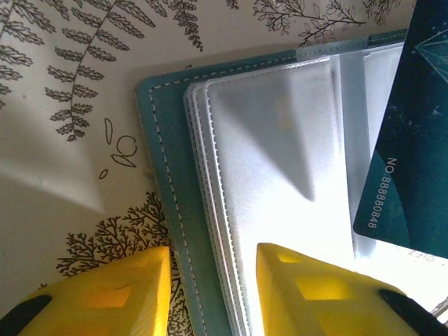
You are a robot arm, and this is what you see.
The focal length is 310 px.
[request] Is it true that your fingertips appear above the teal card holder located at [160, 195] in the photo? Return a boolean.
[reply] false
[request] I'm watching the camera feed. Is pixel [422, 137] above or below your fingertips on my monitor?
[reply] above
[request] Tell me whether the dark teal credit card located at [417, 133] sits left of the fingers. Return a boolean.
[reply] false
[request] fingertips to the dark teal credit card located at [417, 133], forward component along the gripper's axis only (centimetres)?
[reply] around 2.2 centimetres
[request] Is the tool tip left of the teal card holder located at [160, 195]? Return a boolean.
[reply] false
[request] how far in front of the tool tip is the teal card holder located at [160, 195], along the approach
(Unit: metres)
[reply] around 0.006 metres
